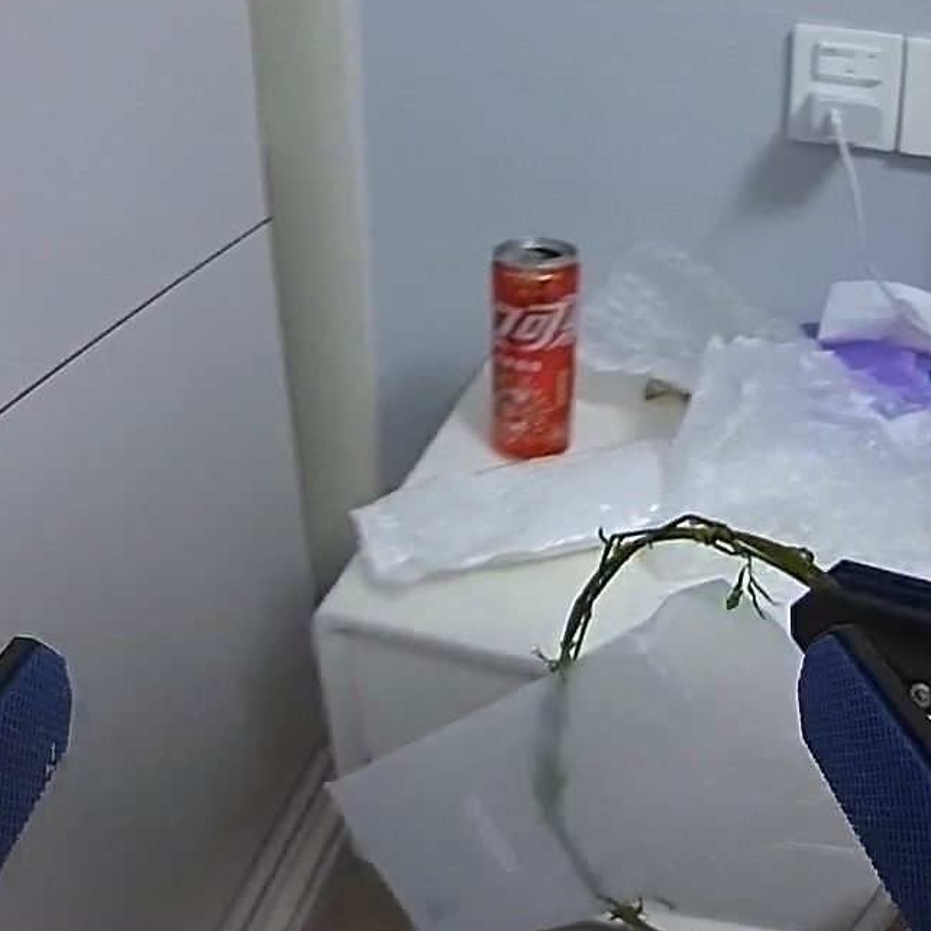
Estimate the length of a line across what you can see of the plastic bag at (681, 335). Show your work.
Actual span: about 8.6 cm
Endpoints: (653, 377), (721, 277)
Span in pixels = sqrt((721 - 653)^2 + (377 - 277)^2) = 121 px
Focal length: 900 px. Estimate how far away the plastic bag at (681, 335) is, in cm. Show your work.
Distance = focal length * actual span / span in pixels = 900 * 8.6 / 121 = 64.0 cm
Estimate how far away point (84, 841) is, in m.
0.522
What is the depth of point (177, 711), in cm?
63.4
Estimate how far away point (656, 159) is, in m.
0.661
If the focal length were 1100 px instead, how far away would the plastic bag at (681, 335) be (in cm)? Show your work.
Distance = focal length * actual span / span in pixels = 1100 * 8.6 / 121 = 78.2 cm
